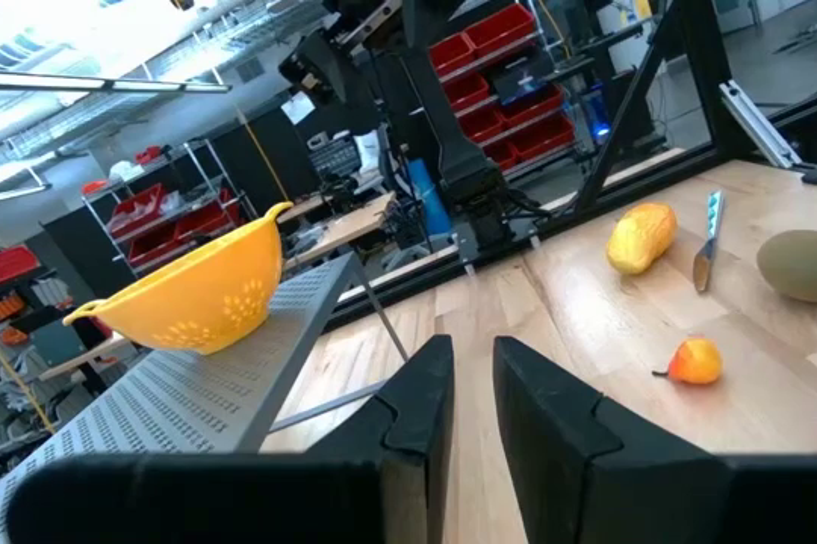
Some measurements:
To be level with the small red-orange toy pear at x=696, y=360, the gripper must still advance 20 cm.
The side-to-side move that centers the gripper on the yellow colander is 18 cm to the left.
From the end effector fingertips to the olive-green oval fruit it is 36 cm.
To line the gripper up with the small red-orange toy pear at x=696, y=360, it needs to move 17 cm to the right.
